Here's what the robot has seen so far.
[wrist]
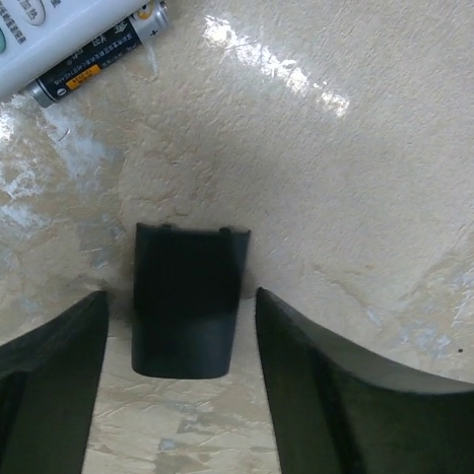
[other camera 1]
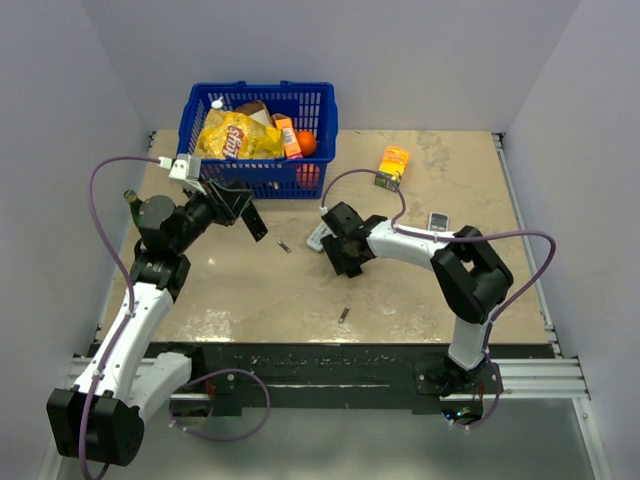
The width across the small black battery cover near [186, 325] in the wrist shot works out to 39 millimetres.
